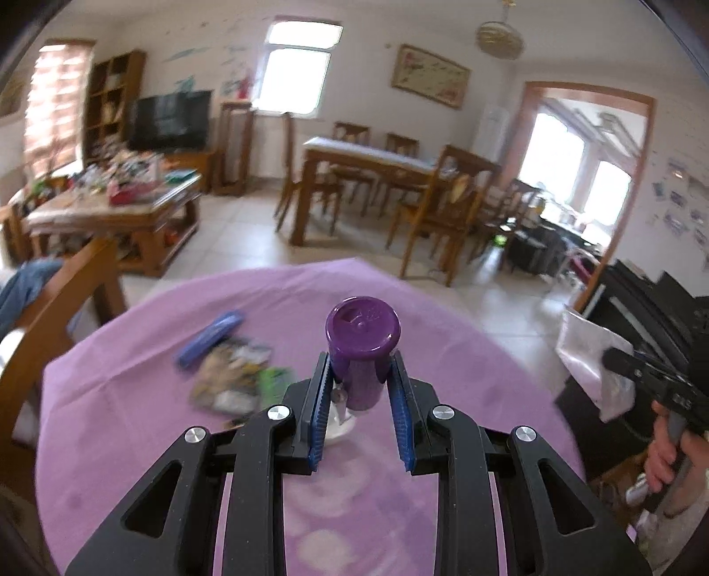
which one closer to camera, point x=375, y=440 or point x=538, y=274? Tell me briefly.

The nearer one is point x=375, y=440.

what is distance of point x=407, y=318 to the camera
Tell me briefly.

Point x=407, y=318 sits about 0.37 m away.

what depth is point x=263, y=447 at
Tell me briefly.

It's about 0.07 m away.

